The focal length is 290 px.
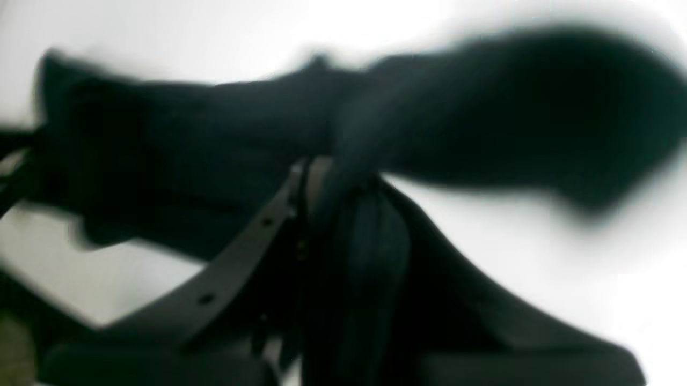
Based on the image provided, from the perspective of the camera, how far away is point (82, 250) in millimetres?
320

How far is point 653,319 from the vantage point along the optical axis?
0.20 metres

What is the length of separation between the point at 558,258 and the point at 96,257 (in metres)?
0.44

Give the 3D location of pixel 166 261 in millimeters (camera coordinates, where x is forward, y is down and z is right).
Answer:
(281, 66, -170)

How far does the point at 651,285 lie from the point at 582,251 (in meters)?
0.05

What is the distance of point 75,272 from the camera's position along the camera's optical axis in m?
0.32

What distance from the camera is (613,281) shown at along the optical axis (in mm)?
207

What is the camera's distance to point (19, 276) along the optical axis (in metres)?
0.35

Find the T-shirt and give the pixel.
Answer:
(214, 123)

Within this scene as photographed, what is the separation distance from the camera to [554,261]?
0.22 meters

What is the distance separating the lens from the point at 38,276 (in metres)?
0.34

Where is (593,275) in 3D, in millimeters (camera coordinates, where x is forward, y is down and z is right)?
(210, 59, 180)

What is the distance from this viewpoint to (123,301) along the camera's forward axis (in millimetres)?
302
